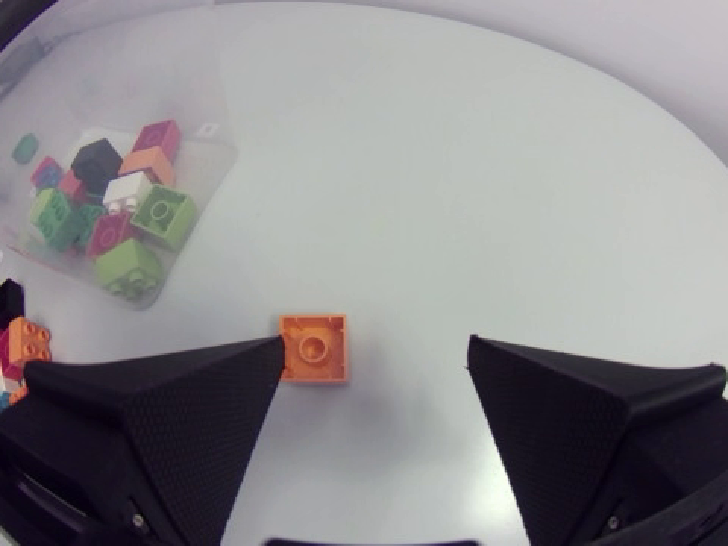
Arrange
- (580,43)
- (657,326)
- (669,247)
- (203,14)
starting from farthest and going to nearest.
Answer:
(580,43) > (669,247) > (657,326) > (203,14)

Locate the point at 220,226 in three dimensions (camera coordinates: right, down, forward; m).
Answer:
(-0.093, -0.029, 0.208)

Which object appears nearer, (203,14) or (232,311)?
(203,14)

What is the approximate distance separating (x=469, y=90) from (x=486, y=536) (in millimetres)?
325

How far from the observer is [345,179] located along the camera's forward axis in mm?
220

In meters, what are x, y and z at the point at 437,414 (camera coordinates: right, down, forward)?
(0.036, 0.072, 0.162)

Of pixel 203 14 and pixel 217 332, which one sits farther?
pixel 217 332

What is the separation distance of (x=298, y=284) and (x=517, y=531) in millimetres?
187

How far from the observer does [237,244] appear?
20.2 cm

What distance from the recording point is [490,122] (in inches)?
9.56

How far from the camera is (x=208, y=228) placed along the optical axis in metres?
0.208

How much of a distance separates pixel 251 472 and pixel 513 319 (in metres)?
0.164

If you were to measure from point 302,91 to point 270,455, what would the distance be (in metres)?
0.268

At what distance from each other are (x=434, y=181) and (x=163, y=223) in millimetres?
174

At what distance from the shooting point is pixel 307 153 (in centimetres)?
23.0

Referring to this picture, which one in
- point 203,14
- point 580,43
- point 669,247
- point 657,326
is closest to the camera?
point 203,14

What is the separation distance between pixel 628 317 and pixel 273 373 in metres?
0.214

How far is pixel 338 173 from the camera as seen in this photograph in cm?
22.2

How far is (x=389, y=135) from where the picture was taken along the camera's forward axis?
236mm

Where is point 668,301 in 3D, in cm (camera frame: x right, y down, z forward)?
(22.1, 2.4, 17.9)

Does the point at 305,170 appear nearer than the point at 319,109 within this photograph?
Yes

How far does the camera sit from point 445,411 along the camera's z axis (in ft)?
0.533

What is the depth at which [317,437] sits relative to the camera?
15.8 centimetres
